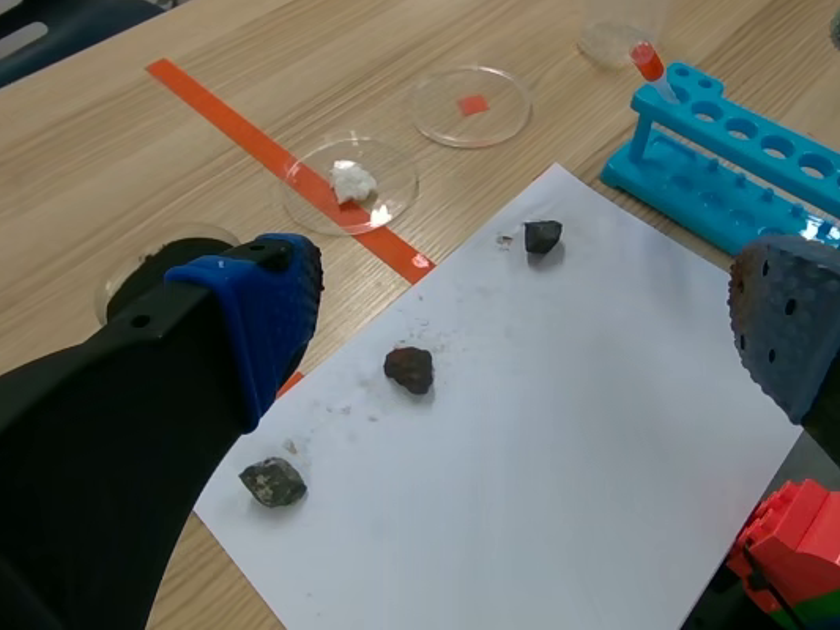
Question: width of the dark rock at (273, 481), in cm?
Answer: approximately 2.7 centimetres

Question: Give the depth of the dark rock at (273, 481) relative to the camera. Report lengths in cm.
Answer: approximately 28.1 centimetres

